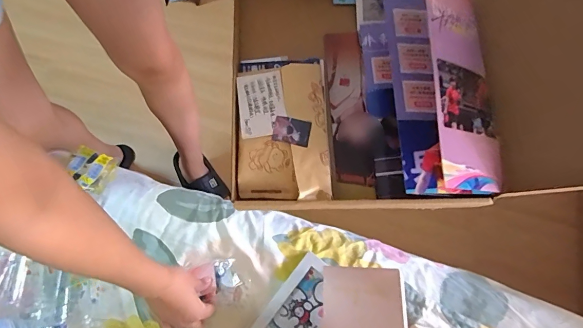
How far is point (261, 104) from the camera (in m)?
0.409
